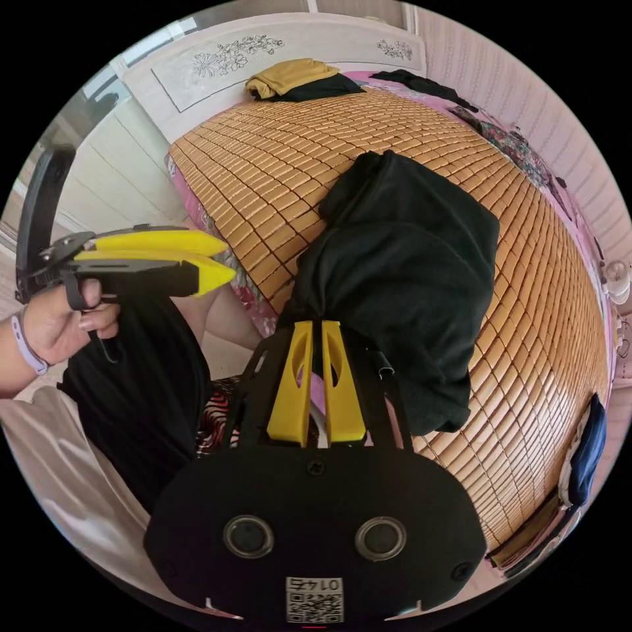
Input: Please compute the straight-line distance between the spot at (416, 391) and the spot at (288, 226). I need it in mm. Leave out the unit.
Output: 234
Input: If I'm looking through this camera, how far away is the spot at (288, 226), in mm? Leave out the unit.
Output: 219
Input: Depth estimate for the spot at (409, 334), please. I need it in mm. Leave out the unit.
Output: 145
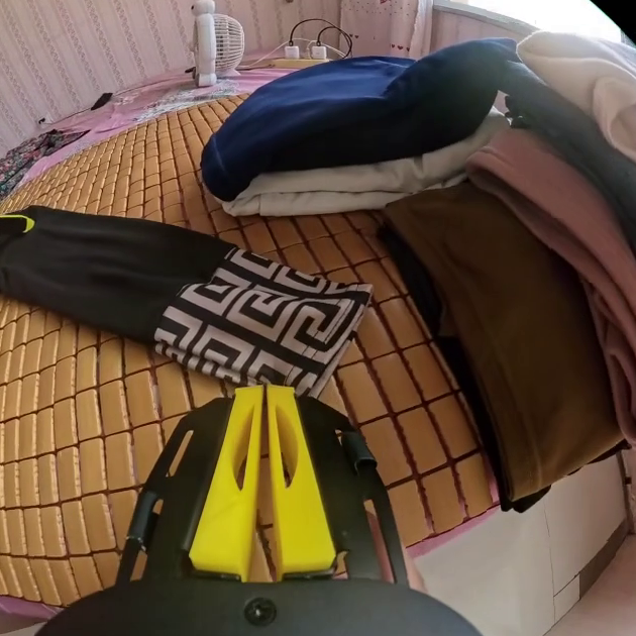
Input: Please compute the straight-line distance between the spot at (382, 373) and the spot at (10, 345). I need it in mm. Leave out the unit.
Output: 371
Input: If I'm looking through this camera, how far away is the spot at (307, 529), in mm? Leave out the unit.
Output: 54
Input: Depth estimate for the spot at (238, 213), please. I need it in mm. Leave out the unit.
Output: 266
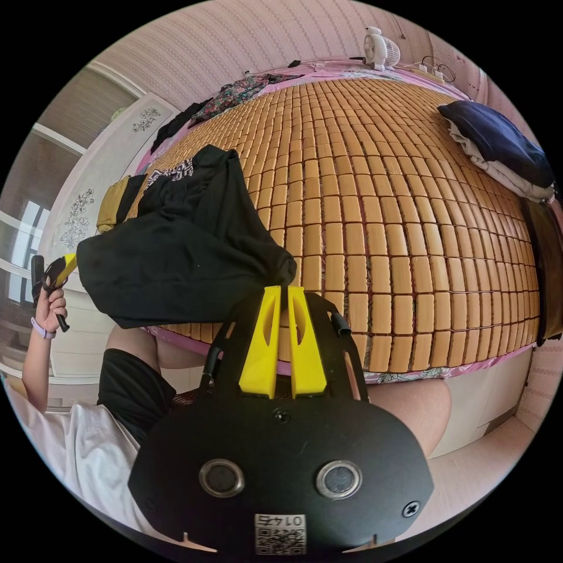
Input: Please compute the straight-line distance between the spot at (366, 286) and the spot at (405, 375). I need it in mm. Leave out the unit.
Output: 121
Input: If I'm looking through this camera, how far away is the spot at (366, 286), in mm? Leave out the unit.
Output: 161
Input: Depth estimate for the spot at (352, 196), please. I need it in mm. Leave out the unit.
Output: 181
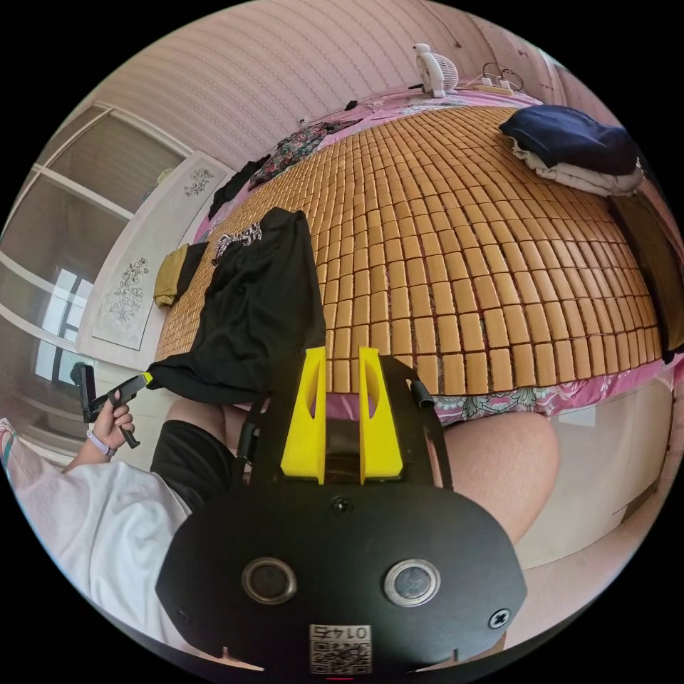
Input: Please compute the straight-line distance between the spot at (212, 197) and the spot at (373, 251). I need it in mm. Leave out the unit.
Output: 1856
Input: If I'm looking through this camera, how far away is the spot at (212, 197), in mm? Leave out the unit.
Output: 1171
Input: Depth estimate for the spot at (378, 438), please. I need it in mm. Leave out the unit.
Output: 67
